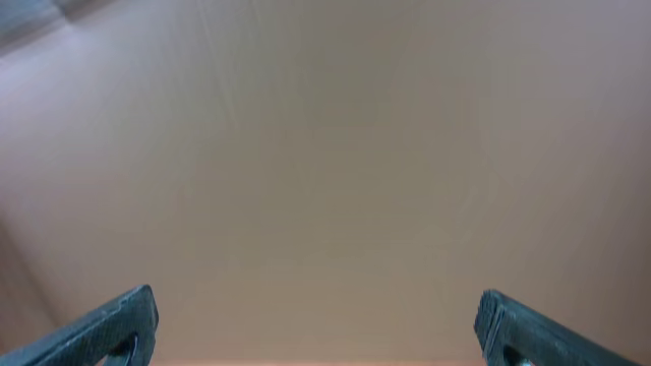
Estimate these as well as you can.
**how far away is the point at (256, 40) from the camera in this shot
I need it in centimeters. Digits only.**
45.7

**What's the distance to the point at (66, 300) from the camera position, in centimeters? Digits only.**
69.7

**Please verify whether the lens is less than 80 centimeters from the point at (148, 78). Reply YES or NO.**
YES

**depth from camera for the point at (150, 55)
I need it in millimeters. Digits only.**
497

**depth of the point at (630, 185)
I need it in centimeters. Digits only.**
42.1

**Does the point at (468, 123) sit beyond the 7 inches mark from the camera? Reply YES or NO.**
YES

